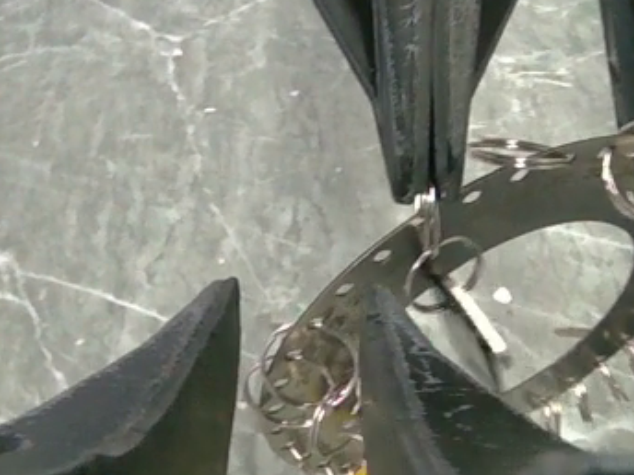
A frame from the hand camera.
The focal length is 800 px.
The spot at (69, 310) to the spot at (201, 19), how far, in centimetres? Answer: 25.5 centimetres
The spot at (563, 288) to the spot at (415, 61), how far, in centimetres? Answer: 32.0 centimetres
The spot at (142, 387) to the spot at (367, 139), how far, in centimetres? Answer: 44.0 centimetres
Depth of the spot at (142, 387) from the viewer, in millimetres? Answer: 94 millimetres
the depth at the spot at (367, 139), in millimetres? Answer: 523 millimetres
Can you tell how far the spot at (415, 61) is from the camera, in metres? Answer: 0.138 metres
